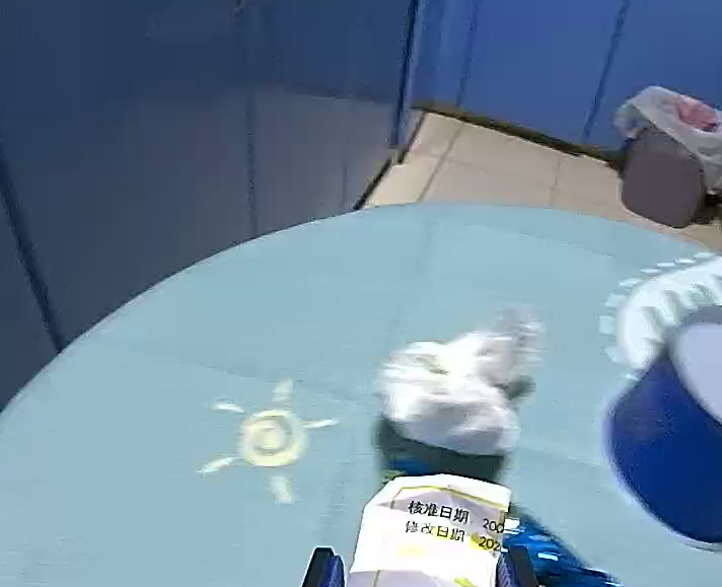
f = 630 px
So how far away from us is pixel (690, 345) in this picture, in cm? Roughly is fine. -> 19 centimeters
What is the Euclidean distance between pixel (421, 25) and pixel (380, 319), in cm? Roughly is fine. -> 126 centimeters
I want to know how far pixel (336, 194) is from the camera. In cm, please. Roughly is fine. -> 116 centimeters
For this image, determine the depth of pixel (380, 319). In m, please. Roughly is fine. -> 0.26 meters
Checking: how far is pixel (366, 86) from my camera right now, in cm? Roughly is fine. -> 114 centimeters
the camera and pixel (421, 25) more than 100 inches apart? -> no
